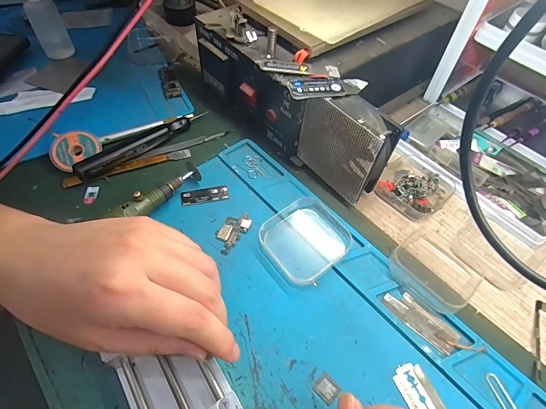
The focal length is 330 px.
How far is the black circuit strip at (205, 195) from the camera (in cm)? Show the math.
Edges: (180, 199), (228, 191)
Actual size ≈ 4.6 cm
Size in the image = √((228 − 180)² + (199 − 191)²) = 49 px
Depth = focal length × actual size / size in the image = 330 × 4.6 / 49 = 31.0 cm
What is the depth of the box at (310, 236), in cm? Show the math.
Edges: (273, 265), (332, 214)
Actual size ≈ 6.6 cm
Size in the image = √((332 − 273)² + (265 − 214)²) = 78 px
Depth = focal length × actual size / size in the image = 330 × 6.6 / 78 = 27.9 cm
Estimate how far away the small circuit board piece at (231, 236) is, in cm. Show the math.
Edges: (250, 219), (221, 253)
Actual size ≈ 3.9 cm
Size in the image = √((250 − 221)² + (253 − 219)²) = 45 px
Depth = focal length × actual size / size in the image = 330 × 3.9 / 45 = 28.6 cm
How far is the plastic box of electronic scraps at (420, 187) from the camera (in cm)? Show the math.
Edges: (386, 166), (441, 208)
Actual size ≈ 6.8 cm
Size in the image = √((441 − 386)² + (208 − 166)²) = 69 px
Depth = focal length × actual size / size in the image = 330 × 6.8 / 69 = 32.5 cm
